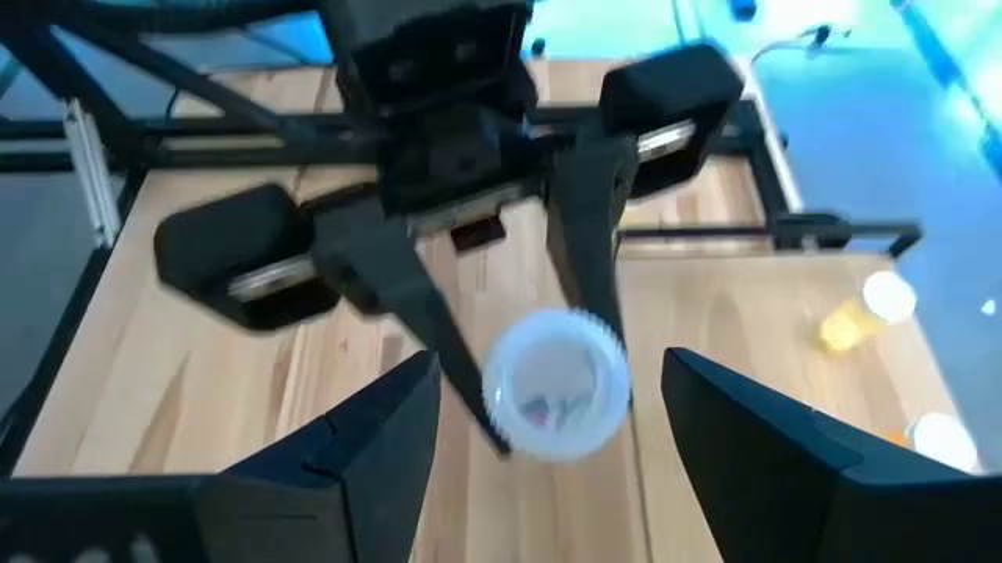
the white cap at (558, 368) width, estimated (centimetres) ... 3.4
proximity winner the white cap at (558, 368) vs the pale yellow bottle ... white cap
